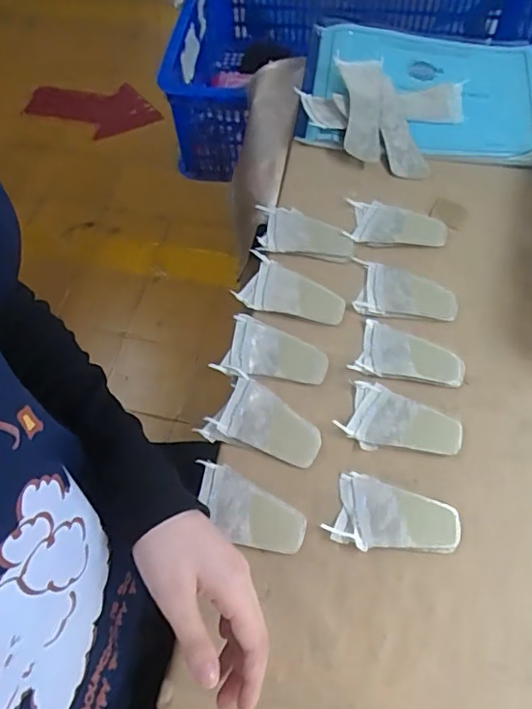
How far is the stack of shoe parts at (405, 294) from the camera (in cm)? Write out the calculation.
Edge pixels: (353, 301), (458, 310)
Physical size ≈ 10.7 cm
Apparent size = √((458 − 353)² + (310 − 301)²) = 105 px
Focal length ≈ 550 px
Distance = focal length × physical size / apparent size = 550 × 10.7 / 105 = 56.0 cm
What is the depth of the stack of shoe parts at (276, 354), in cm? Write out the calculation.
Edge pixels: (231, 341), (321, 383)
Physical size ≈ 9.6 cm
Apparent size = √((321 − 231)² + (383 − 341)²) = 99 px
Distance = focal length × physical size / apparent size = 550 × 9.6 / 99 = 53.3 cm
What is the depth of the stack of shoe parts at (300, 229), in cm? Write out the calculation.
Edge pixels: (258, 239), (355, 248)
Physical size ≈ 10.6 cm
Apparent size = √((355 − 258)² + (248 − 239)²) = 97 px
Distance = focal length × physical size / apparent size = 550 × 10.6 / 97 = 60.1 cm
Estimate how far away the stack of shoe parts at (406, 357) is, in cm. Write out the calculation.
Edge pixels: (362, 343), (462, 382)
Physical size ≈ 10.3 cm
Apparent size = √((462 − 362)² + (382 − 343)²) = 107 px
Distance = focal length × physical size / apparent size = 550 × 10.3 / 107 = 52.9 cm
